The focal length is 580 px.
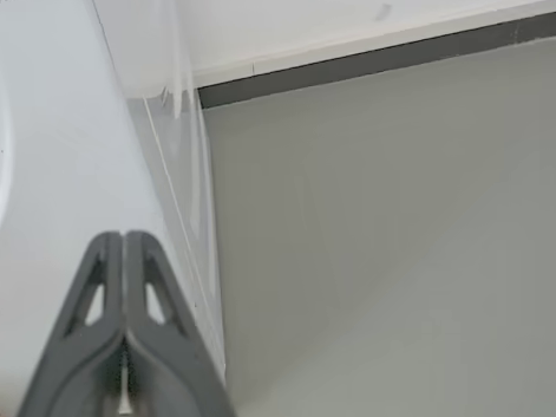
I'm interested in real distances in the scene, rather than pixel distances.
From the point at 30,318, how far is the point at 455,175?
57.8 cm

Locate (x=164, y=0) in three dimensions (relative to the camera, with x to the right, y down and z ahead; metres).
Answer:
(-0.125, -0.234, 0.647)

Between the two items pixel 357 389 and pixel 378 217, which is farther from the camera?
pixel 378 217

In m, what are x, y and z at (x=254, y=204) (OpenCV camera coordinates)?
(-0.035, -0.006, 0.833)

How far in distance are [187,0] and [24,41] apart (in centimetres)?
63.3

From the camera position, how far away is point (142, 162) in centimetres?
36.7

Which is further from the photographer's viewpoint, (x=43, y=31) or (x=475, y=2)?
(x=475, y=2)

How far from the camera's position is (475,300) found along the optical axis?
68.9 centimetres

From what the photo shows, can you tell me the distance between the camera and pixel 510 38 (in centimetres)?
100.5

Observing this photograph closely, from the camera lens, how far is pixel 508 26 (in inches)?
38.95

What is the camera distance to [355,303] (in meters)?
0.70

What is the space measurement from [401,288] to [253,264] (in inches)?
6.80

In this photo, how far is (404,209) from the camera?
799mm

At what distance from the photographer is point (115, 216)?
1.283ft

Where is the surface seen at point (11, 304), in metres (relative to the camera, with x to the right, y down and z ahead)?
(-0.215, 0.078, 0.441)

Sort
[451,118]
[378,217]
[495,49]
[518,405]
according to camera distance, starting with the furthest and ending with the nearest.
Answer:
[495,49] → [451,118] → [378,217] → [518,405]

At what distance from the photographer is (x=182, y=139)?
1.960 ft

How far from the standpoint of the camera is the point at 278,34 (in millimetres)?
950

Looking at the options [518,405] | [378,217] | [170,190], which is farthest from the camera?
[378,217]

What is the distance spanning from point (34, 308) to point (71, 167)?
15.7 cm

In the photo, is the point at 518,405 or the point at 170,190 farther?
the point at 518,405

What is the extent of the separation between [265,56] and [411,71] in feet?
0.76

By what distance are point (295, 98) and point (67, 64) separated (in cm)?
71.4
